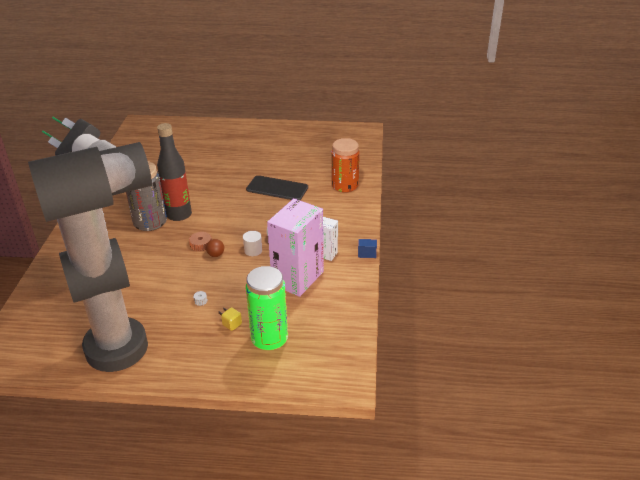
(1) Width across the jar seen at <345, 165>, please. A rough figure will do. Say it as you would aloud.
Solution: Six centimetres.
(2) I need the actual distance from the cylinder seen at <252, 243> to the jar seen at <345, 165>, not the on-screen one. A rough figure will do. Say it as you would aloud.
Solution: Thirty-two centimetres.
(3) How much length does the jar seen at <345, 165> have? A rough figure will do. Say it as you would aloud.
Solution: Thirteen centimetres.
